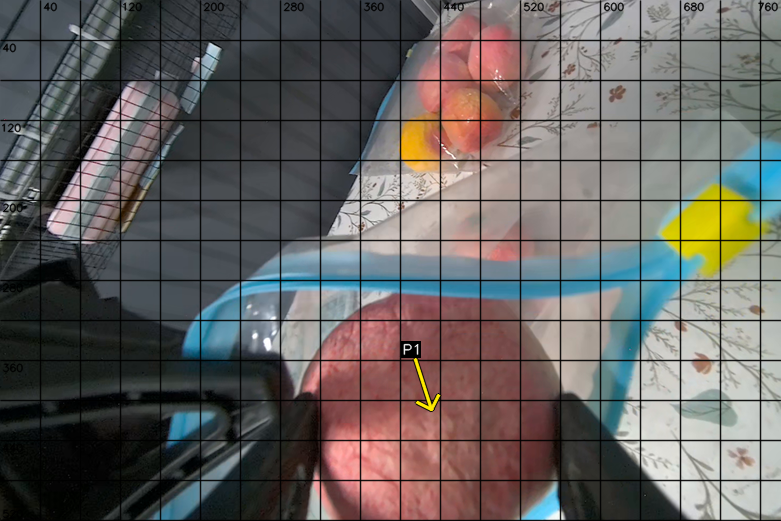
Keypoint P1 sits 1.6 cm from the gripper's fingertips.
